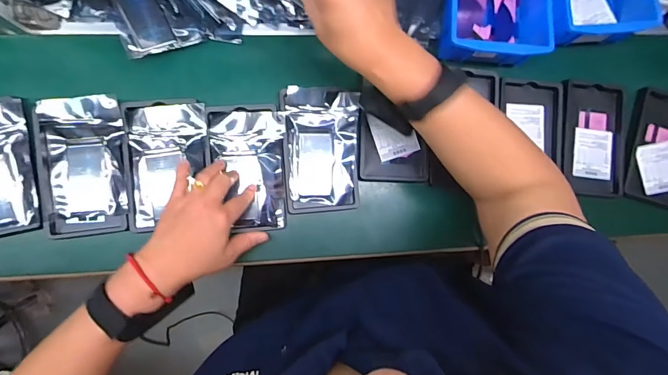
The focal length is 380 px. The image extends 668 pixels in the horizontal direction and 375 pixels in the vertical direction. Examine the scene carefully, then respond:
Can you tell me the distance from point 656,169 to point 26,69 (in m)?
0.88

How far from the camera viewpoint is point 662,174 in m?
0.53

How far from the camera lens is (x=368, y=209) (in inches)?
19.40

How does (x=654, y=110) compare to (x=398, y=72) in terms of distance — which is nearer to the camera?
(x=398, y=72)

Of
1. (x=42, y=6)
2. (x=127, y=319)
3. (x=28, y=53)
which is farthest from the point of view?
(x=28, y=53)

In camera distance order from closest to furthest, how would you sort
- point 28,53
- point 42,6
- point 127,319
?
point 127,319 < point 42,6 < point 28,53

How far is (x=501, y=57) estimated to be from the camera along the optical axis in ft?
1.65

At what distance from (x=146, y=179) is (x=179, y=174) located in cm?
6.4

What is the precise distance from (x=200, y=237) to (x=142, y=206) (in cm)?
12.2

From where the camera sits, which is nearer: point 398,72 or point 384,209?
point 398,72

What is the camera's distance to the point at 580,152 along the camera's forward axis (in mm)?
538

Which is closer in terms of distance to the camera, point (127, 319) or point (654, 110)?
point (127, 319)

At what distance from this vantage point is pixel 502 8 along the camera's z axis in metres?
0.51

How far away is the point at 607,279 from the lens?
0.26 m

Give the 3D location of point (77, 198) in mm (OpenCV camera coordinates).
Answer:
(-312, 13, 458)

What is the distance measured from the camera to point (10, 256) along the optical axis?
448mm

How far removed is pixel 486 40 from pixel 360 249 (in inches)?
12.63

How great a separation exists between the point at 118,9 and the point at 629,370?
1.870 ft

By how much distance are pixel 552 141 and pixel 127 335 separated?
57.0 centimetres

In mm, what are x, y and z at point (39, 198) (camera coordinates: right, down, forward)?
(-345, 13, 441)

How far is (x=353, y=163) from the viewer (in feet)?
1.60

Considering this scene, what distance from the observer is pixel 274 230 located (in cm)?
47.5

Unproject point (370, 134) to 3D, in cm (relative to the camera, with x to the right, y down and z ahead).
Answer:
(4.8, -7.0, 49.7)
